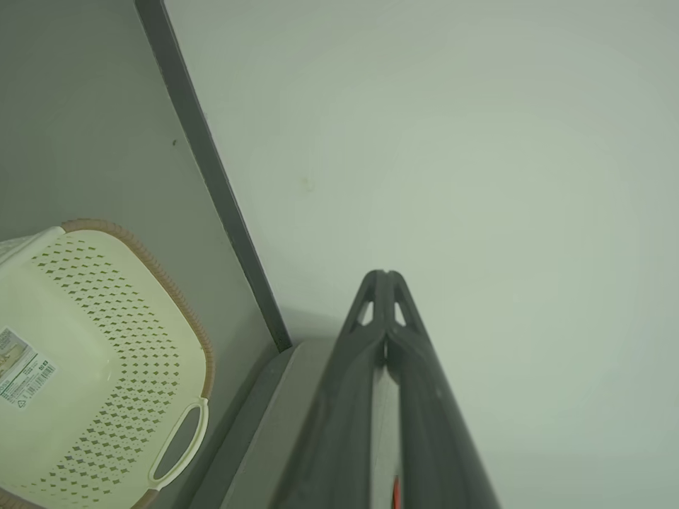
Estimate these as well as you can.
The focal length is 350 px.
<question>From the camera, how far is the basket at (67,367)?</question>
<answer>around 46.3 centimeters</answer>
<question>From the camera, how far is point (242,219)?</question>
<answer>around 74.0 centimeters</answer>
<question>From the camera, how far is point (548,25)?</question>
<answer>around 45.5 centimeters</answer>
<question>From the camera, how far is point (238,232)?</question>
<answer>around 75.6 centimeters</answer>
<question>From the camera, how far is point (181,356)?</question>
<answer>around 49.0 centimeters</answer>
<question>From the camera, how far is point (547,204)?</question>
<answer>around 56.7 centimeters</answer>
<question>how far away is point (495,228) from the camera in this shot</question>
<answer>around 61.4 centimeters</answer>
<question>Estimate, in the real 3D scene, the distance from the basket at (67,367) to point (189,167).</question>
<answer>around 40.5 centimeters</answer>
